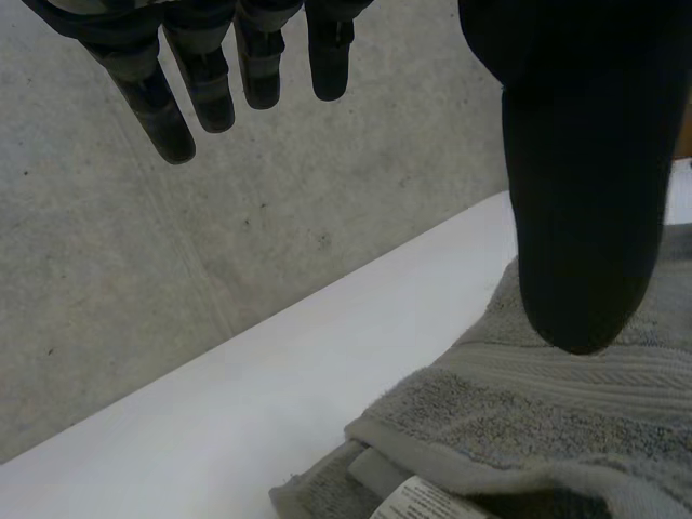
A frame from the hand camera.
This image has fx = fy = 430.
From the spot at (x=289, y=221), how far is the spot at (x=165, y=303)? In cm, please. Answer in a sentence.
Answer: The distance of the spot at (x=289, y=221) from the spot at (x=165, y=303) is about 22.9cm.
What's the z-distance of the spot at (x=248, y=290) from the camera? In cm, please. Answer in a sentence.
Answer: From the viewpoint of this photo, the spot at (x=248, y=290) is 66.9cm away.
How far into the scene is the spot at (x=78, y=428), counting from the camera? In cm, please. Answer in a sentence.
Answer: The spot at (x=78, y=428) is at a depth of 53.6cm.
Depth reading at the spot at (x=165, y=303)? In cm, please. Answer in a sentence.
Answer: The spot at (x=165, y=303) is at a depth of 60.9cm.
Looking at this photo, what's the depth of the spot at (x=262, y=154)? In cm, please. Answer in a sentence.
Answer: From the lens, the spot at (x=262, y=154) is about 68.1cm away.
